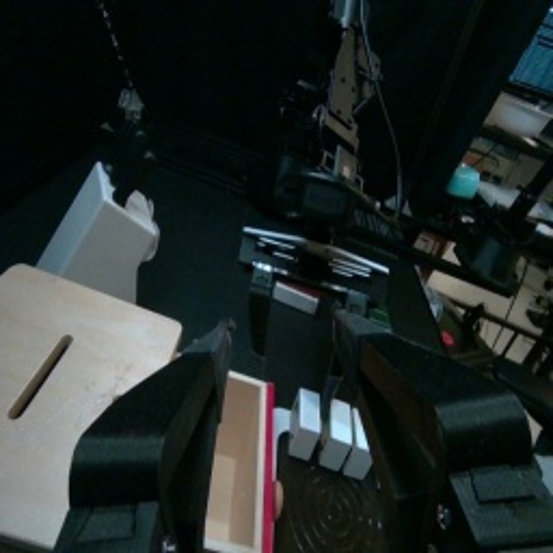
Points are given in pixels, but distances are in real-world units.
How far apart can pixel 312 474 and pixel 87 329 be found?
227 mm

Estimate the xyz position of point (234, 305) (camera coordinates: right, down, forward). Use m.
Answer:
(-0.064, 0.030, 0.505)

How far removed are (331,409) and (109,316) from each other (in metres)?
0.213

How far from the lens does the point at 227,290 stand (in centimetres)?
52.4

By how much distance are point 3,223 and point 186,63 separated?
1.714ft

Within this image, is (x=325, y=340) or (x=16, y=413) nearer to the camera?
(x=16, y=413)

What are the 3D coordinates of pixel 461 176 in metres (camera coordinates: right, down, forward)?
(0.573, -0.240, 1.048)

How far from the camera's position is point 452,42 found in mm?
762

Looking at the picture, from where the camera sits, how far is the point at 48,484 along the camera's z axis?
0.180 m

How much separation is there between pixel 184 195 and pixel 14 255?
297 mm

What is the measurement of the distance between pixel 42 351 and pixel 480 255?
101.6 centimetres

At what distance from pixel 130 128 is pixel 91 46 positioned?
1.475 ft

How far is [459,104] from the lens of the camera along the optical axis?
843mm

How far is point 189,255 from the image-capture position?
0.551 m

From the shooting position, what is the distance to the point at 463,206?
1.093 m

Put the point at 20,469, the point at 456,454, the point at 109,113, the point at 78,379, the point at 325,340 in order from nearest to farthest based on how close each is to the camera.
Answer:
the point at 456,454
the point at 20,469
the point at 78,379
the point at 325,340
the point at 109,113

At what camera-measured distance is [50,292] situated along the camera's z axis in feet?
0.857

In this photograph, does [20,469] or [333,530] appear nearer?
[20,469]

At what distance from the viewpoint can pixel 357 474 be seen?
1.113 feet

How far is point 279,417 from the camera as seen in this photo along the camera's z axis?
359mm

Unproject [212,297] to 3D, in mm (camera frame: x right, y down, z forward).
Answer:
(-96, 20, 504)

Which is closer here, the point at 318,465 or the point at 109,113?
the point at 318,465

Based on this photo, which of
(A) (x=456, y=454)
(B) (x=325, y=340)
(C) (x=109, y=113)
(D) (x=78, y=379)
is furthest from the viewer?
(C) (x=109, y=113)
